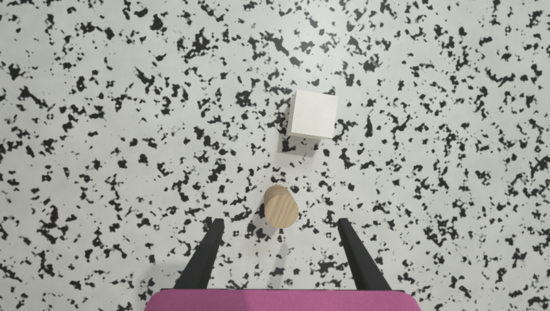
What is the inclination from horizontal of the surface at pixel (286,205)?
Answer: about 0°
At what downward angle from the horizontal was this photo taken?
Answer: about 86°
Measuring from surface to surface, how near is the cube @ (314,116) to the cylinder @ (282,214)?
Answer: about 4.8 cm
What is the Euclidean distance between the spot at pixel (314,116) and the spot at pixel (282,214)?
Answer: about 7.9 cm
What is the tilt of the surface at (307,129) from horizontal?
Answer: about 0°
